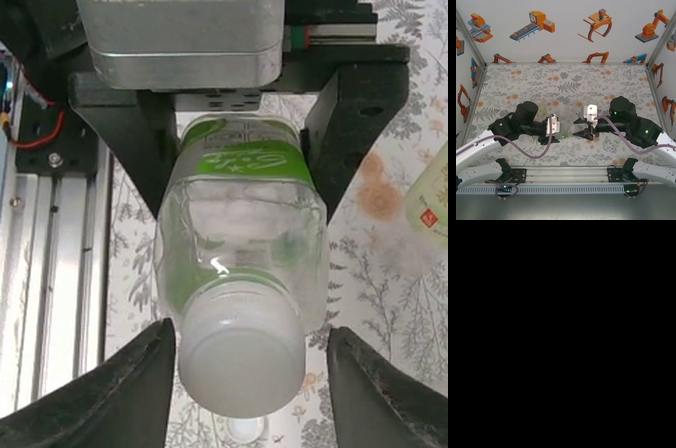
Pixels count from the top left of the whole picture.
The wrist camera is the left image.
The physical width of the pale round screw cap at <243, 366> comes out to 3.1 centimeters.
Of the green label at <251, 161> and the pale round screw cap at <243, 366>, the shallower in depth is the pale round screw cap.
